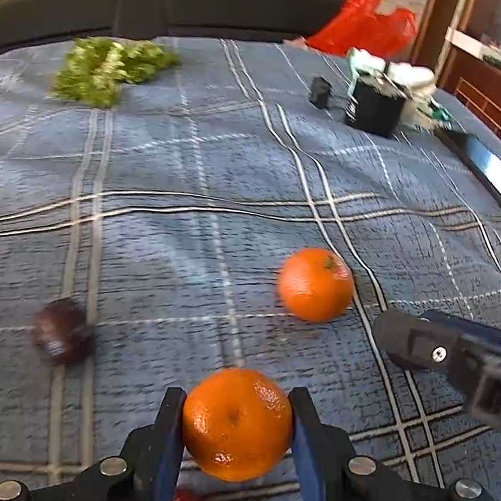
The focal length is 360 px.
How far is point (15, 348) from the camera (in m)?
0.146
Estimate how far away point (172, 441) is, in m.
0.094
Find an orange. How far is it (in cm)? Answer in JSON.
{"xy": [237, 423], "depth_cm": 9.9}
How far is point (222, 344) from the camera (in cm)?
16.3
